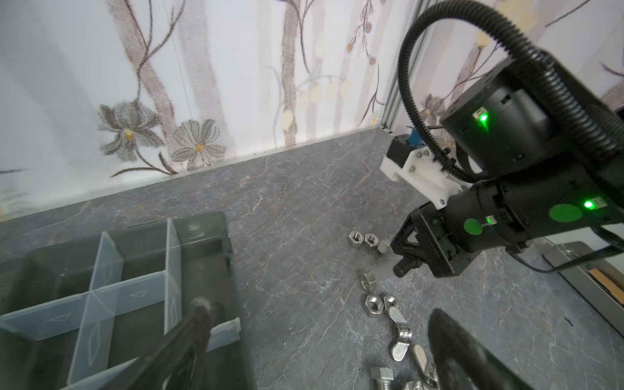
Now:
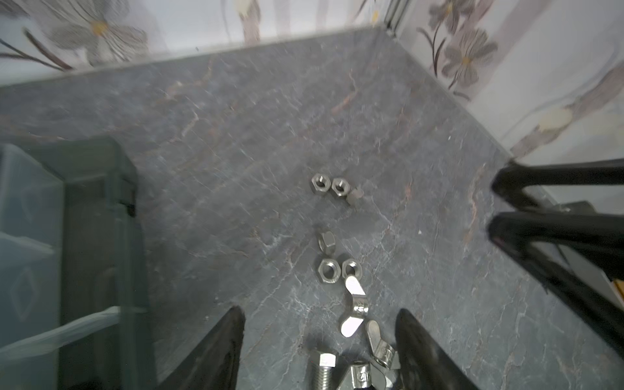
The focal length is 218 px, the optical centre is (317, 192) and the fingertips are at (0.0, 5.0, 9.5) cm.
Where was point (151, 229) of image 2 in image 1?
[238, 276]
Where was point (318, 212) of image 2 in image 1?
[356, 260]
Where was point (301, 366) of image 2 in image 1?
[364, 387]
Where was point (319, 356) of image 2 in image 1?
[379, 370]
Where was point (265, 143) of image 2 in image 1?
[310, 212]
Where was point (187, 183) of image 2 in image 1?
[259, 243]
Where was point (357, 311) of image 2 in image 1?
[403, 337]
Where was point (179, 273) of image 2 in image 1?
[261, 309]
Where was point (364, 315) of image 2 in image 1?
[409, 340]
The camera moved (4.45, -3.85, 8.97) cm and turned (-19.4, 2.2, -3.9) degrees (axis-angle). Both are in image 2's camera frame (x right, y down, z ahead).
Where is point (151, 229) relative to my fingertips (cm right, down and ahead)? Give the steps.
In image 1: (238, 276)
Lens distortion: small
With the camera's turn undone = (238, 276) rotated by (19.4, -2.2, 3.9) degrees = (231, 194)
Shift in x = 231 − 151 = 80 px
Pixels from centre = 231 − 317 = -86 px
Depth = (focal length × move right − pixels from centre × move ahead) ÷ shift = (218 × 4.45 − (-86) × 8.97) ÷ 80 = (970.1 − (-771.42)) ÷ 80 = 1741.52 ÷ 80 = 21.8 cm
Right of the camera ≈ -16.7 cm
Down from the camera ≈ 3.4 cm
Offset = (right, down, depth) − fingertips = (-16.7, 3.4, 21.8) − (0.0, 5.0, 9.5) = (-16.7, -1.6, 12.3) cm
If I closed now, would that point be between the fingertips? no
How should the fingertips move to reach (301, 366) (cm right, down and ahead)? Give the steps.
In image 1: (364, 387)
Lens distortion: small
With the camera's turn undone = (364, 387) rotated by (19.4, -2.2, 3.9) degrees = (339, 283)
Shift in y = 283 − 366 = -83 px
Pixels from centre = 283 − 192 = 91 px
Depth = (focal length × move down − pixels from centre × move ahead) ÷ shift = (218 × (-3.85) − 91 × 8.97) ÷ (-83) = (-839.3 − 816.27) ÷ (-83) = -1655.57 ÷ (-83) = 19.9 cm
Right of the camera ≈ -1.5 cm
Down from the camera ≈ 14.9 cm
Offset = (right, down, depth) − fingertips = (-1.5, 14.9, 19.9) − (0.0, 5.0, 9.5) = (-1.5, 9.9, 10.4) cm
If I closed now, would that point be between the fingertips? no
